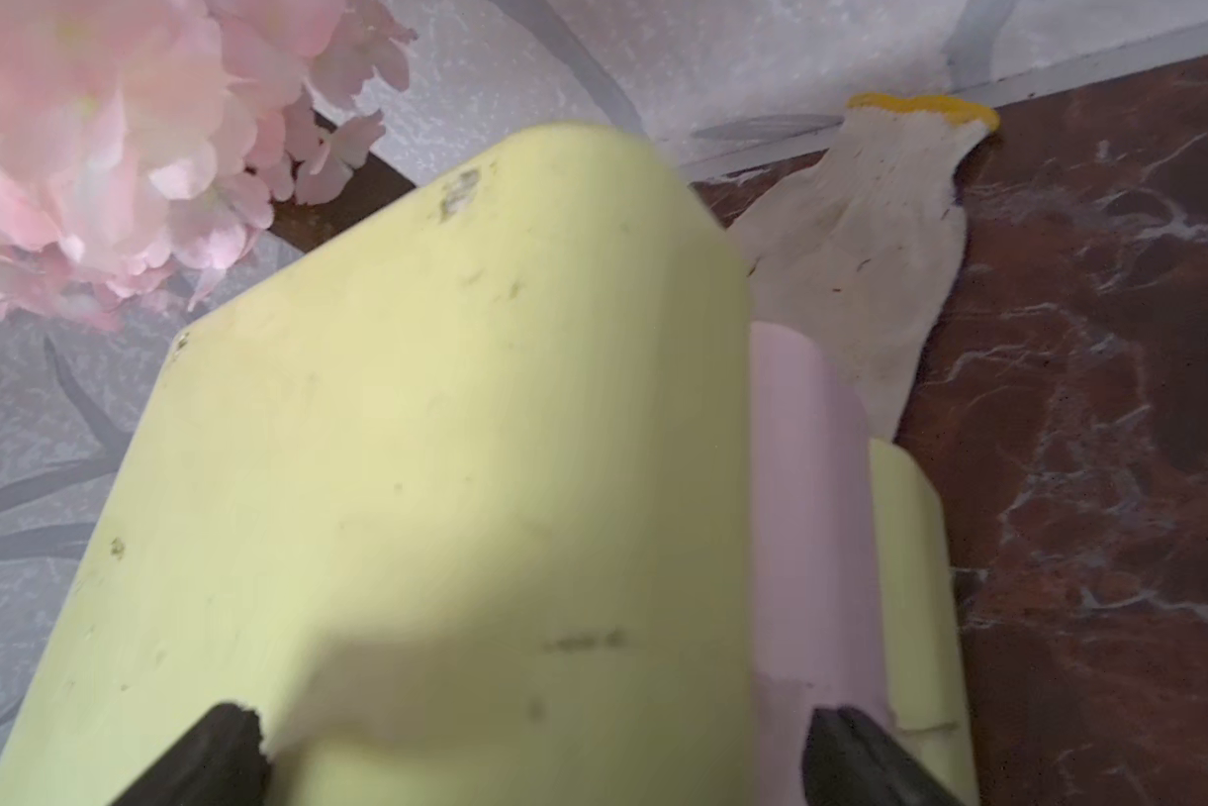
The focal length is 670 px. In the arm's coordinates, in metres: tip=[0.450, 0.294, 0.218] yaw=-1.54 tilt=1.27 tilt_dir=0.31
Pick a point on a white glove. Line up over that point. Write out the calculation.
White glove: pixel (867, 236)
Spot straight below the gripper: (534, 732)
Offset right in the picture ≈ 0.048 m
Offset up in the picture ≈ 0.235 m
Picture right, in the arm's axes = (cos(yaw), sin(yaw)) = (cos(-1.54), sin(-1.54)) = (0.031, -1.000)
Picture up, in the arm's axes = (-sin(yaw), cos(yaw)) = (1.000, 0.031)
Move = offset right · picture right + offset up · picture up = 0.048 · (0.031, -1.000) + 0.235 · (1.000, 0.031) = (0.236, -0.041) m
New position = tip + move = (0.450, 0.294) + (0.236, -0.041) = (0.686, 0.253) m
Distance to move = √(0.236² + (-0.041)²) = 0.240 m
Lined up before moving (within 0.02 m)? 0.240 ≥ 0.02, so no
